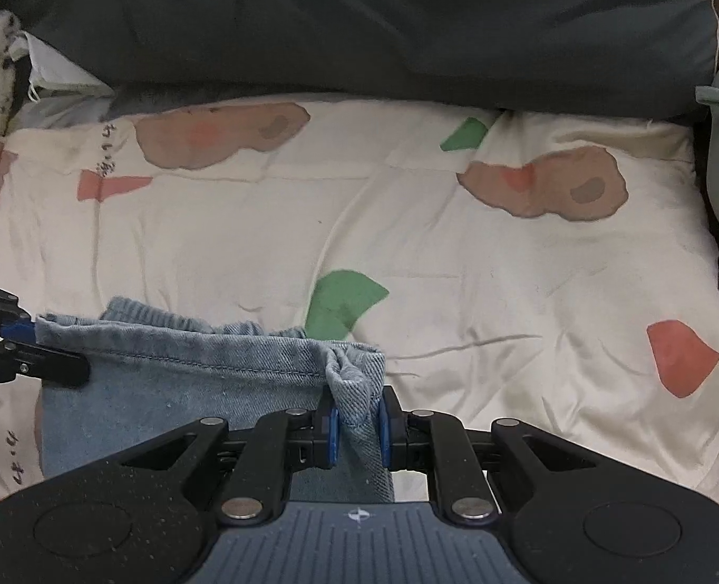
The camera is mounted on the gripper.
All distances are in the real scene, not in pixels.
**Question:** how far away is the spot at pixel (212,212) from the spot at pixel (591,554)
**Answer:** Close to 351 mm.

**Question:** how far away is the spot at pixel (212,212) from the camera in this shot
**Answer:** 330 mm, roughly.

**Question:** Along the viewing direction, how far away is the spot at pixel (591,554)?
**Answer:** I'd estimate 42 mm.

**Question:** Give the depth of the spot at pixel (660,361) relative to the camera.
**Answer:** 235 mm, roughly.

**Question:** Is the spot at pixel (290,260) at less than 800 mm from the camera? Return a boolean.
**Answer:** true

**Question:** How far is the spot at pixel (290,280) from where the picture was taken?
**Answer:** I'd say 295 mm.

